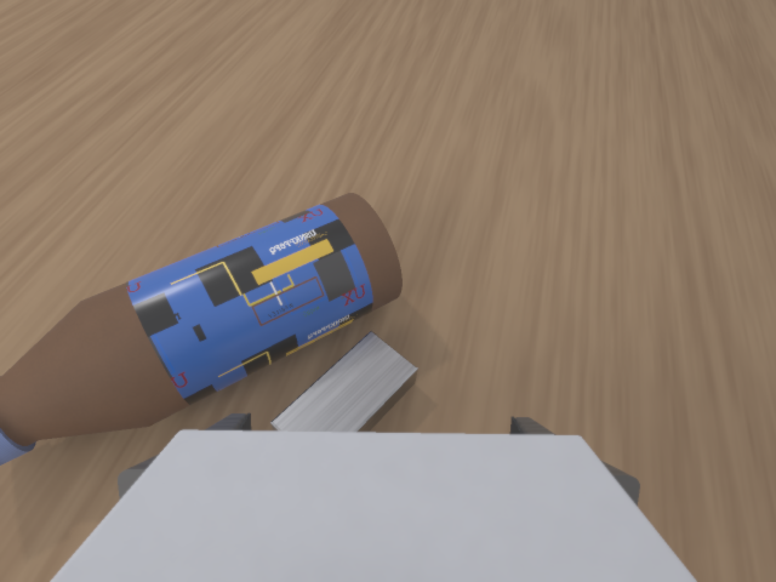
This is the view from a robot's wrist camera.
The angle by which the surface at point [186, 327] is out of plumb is 56 degrees.
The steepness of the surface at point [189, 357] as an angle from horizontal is 55 degrees.
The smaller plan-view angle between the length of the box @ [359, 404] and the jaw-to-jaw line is 48 degrees.
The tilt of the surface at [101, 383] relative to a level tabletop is 49 degrees.
